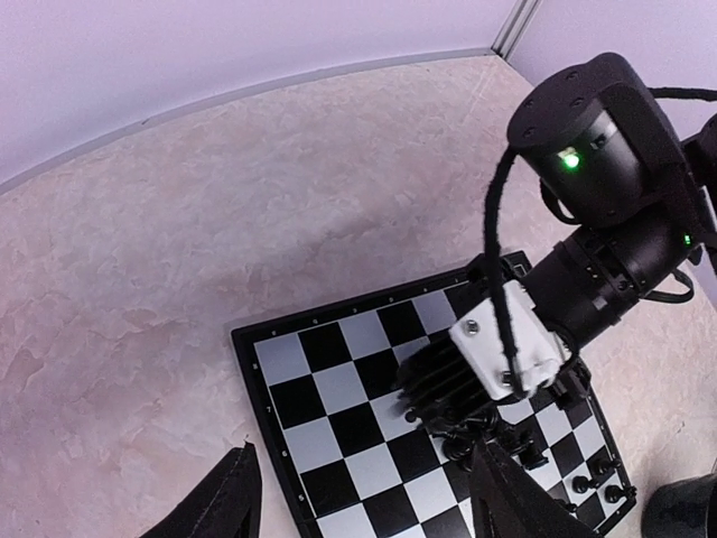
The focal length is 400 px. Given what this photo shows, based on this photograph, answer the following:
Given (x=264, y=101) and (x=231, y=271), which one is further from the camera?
(x=264, y=101)

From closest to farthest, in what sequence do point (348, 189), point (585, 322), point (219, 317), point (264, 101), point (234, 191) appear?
1. point (585, 322)
2. point (219, 317)
3. point (234, 191)
4. point (348, 189)
5. point (264, 101)

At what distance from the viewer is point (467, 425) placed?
27.3 cm

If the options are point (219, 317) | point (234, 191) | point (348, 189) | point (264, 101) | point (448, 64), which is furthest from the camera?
point (448, 64)

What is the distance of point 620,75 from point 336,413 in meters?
0.255

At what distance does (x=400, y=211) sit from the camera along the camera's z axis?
1.239 ft

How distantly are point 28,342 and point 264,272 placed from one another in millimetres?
212

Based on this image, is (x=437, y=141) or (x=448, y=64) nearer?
(x=437, y=141)

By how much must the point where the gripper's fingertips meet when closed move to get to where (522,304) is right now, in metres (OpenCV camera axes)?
(0.077, -0.034, 0.085)

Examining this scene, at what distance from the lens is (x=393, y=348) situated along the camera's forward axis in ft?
0.959

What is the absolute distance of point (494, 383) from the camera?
0.478 feet

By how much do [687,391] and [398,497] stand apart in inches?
15.98

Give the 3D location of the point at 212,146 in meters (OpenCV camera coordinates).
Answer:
(-0.148, -0.124, 0.366)

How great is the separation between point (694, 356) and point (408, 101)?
1.699 ft

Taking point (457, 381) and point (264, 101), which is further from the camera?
point (264, 101)

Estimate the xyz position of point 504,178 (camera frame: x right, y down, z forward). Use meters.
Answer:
(0.066, -0.041, 0.170)

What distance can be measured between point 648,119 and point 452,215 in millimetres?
267

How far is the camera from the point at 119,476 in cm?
21.4

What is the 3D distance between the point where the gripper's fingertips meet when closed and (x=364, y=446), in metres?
0.173

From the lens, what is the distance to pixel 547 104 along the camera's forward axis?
0.147 metres

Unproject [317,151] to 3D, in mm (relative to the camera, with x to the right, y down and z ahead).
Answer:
(-43, -120, 392)

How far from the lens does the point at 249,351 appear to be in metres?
0.266

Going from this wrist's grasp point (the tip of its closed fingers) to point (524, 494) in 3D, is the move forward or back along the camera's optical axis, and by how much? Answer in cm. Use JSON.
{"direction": "back", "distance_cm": 2.9}

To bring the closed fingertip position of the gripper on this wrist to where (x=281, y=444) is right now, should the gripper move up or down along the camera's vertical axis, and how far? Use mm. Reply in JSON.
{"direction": "down", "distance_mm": 65}

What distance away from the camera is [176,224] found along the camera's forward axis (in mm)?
316

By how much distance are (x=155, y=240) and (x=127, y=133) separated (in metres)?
0.164

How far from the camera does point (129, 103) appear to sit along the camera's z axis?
1.183 feet
